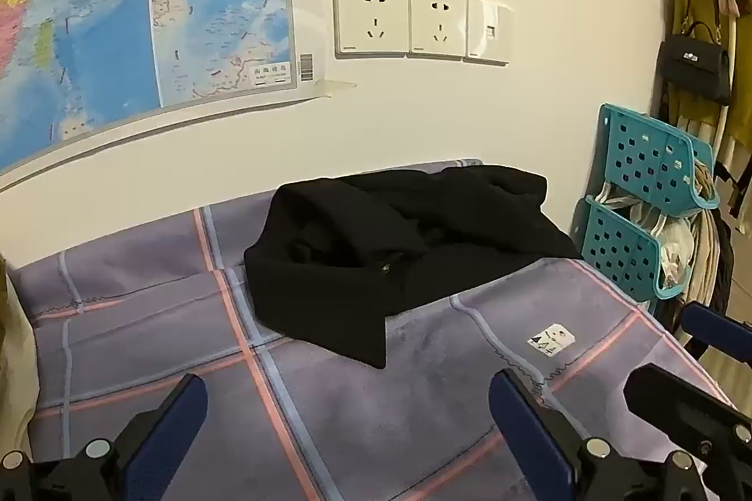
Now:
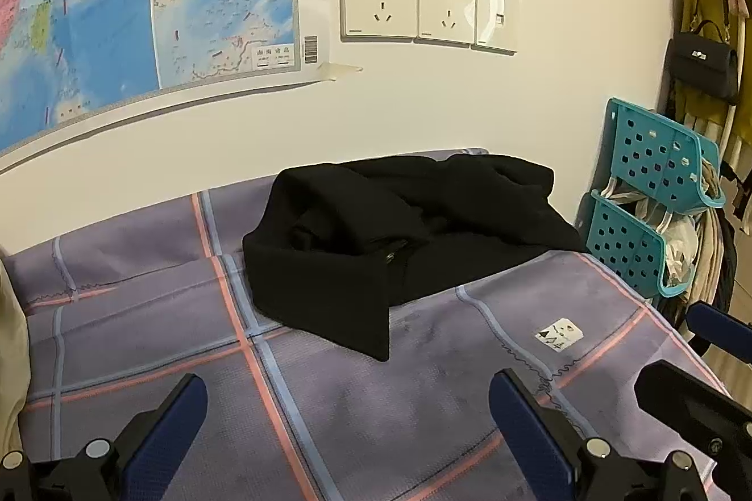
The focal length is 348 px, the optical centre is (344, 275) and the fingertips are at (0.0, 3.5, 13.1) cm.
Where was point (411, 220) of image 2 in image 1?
[407, 232]
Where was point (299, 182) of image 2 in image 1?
[298, 197]
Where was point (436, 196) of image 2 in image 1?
[432, 208]
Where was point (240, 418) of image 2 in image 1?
[244, 423]
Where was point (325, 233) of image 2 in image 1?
[324, 246]
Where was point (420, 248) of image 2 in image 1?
[417, 259]
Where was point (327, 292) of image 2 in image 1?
[326, 304]
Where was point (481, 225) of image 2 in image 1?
[476, 235]
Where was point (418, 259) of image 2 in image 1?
[415, 269]
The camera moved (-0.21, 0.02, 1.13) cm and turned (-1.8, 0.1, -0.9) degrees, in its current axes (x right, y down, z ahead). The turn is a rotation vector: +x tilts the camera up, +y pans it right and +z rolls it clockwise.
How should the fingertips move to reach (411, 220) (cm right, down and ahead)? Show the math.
Match in image 1: (407, 232)
Lens distortion: small
Without the rotation = (407, 232) rotated by (1.8, -0.1, 0.9) degrees = (407, 222)
Disparity in x = 407 - 411 = -4 px, too small to triangulate
Depth by eye ≈ 29.4 cm
Right of the camera ≈ 5.7 cm
Down from the camera ≈ -4.8 cm
Offset = (right, down, depth) - fingertips = (5.7, -4.8, 29.4) - (0.0, 3.5, 13.1) = (5.7, -8.3, 16.3) cm
Between the fingers? no
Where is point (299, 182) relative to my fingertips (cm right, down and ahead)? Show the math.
Match in image 1: (298, 197)
Lens distortion: small
Without the rotation = (298, 197) rotated by (1.8, -0.1, 0.9) degrees = (298, 185)
Disparity in y = 185 - 182 = 3 px, too small to triangulate
Depth by eye ≈ 32.4 cm
Right of the camera ≈ -4.3 cm
Down from the camera ≈ -9.0 cm
Offset = (right, down, depth) - fingertips = (-4.3, -9.0, 32.4) - (0.0, 3.5, 13.1) = (-4.3, -12.5, 19.3) cm
Between the fingers? no
